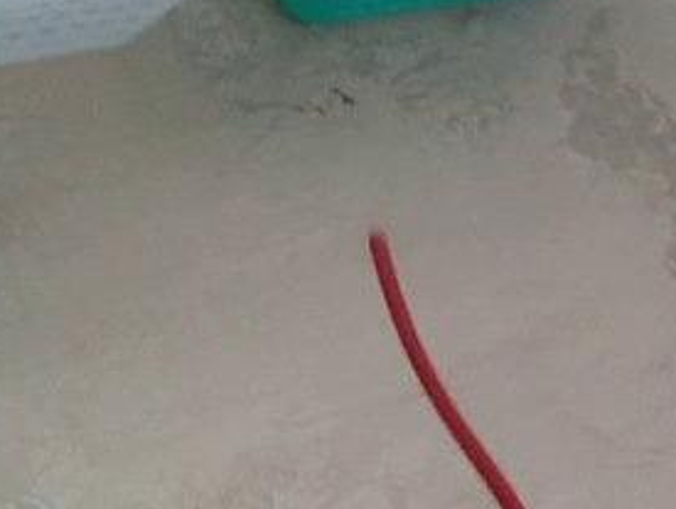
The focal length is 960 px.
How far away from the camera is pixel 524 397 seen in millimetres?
410

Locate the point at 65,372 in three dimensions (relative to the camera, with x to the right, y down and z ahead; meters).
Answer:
(-0.090, 0.039, 0.327)

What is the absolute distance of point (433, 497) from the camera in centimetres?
36.9

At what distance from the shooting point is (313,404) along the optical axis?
1.191 feet

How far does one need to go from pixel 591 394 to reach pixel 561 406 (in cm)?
2.0

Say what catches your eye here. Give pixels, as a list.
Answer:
- red cable (495, 485)

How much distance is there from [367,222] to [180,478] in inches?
5.49

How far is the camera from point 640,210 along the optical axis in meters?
0.502

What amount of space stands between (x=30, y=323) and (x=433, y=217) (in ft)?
0.595

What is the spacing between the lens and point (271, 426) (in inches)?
13.84

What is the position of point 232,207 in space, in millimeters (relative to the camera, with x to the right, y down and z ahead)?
(-41, -18, 386)

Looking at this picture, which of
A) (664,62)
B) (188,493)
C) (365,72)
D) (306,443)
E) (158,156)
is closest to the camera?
(188,493)

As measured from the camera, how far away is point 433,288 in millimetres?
414

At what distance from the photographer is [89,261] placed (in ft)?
1.146

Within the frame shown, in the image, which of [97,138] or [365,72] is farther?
[365,72]

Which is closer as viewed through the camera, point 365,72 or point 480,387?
point 480,387

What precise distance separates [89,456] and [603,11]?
1.315ft

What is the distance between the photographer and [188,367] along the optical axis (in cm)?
34.7
